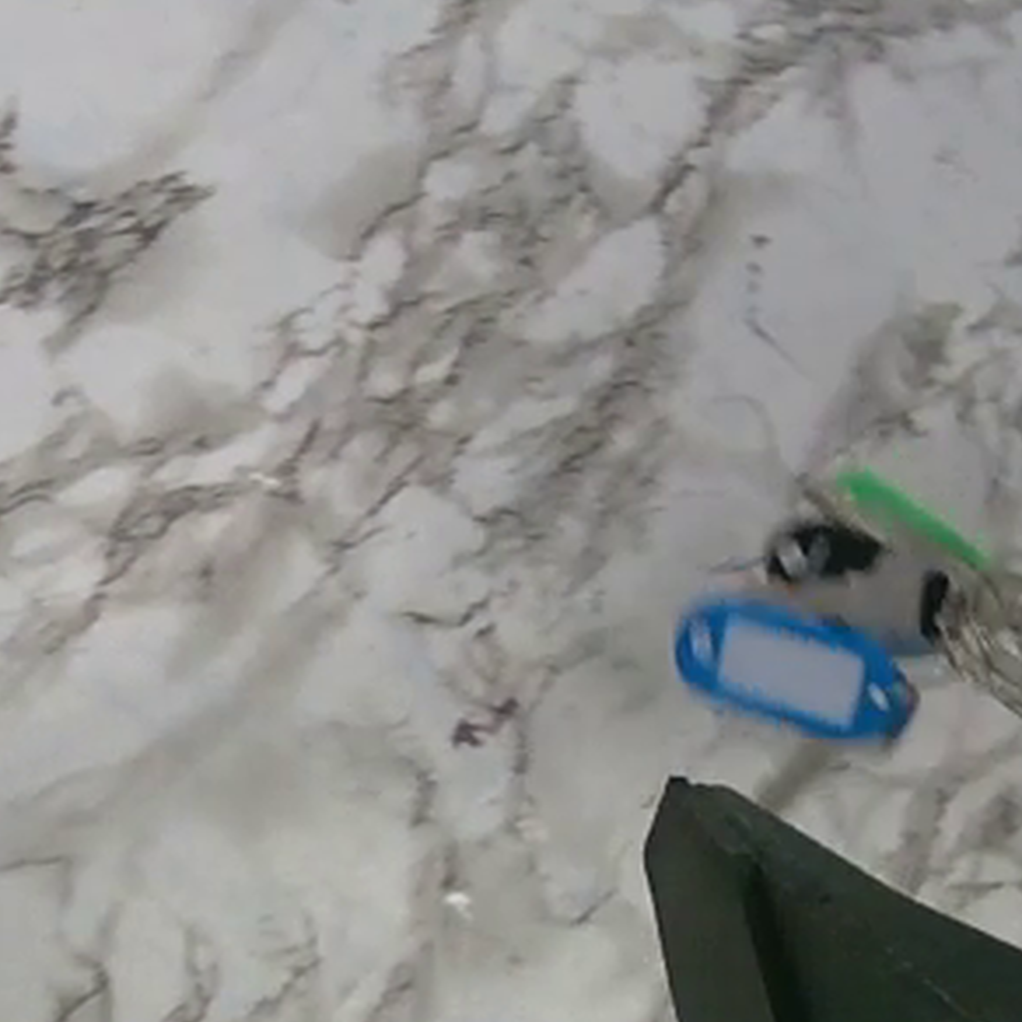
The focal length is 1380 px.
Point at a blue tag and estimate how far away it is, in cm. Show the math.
Pixel: (792, 666)
Edge pixels: (678, 635), (913, 706)
Size in pixels = √((913 - 678)² + (706 - 635)²) = 245 px
True size ≈ 7.8 cm
Distance from the camera = focal length · true size / size in pixels = 1380 · 7.8 / 245 = 43.9 cm
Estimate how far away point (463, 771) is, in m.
0.381
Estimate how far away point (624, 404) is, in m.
0.438
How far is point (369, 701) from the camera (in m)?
0.373
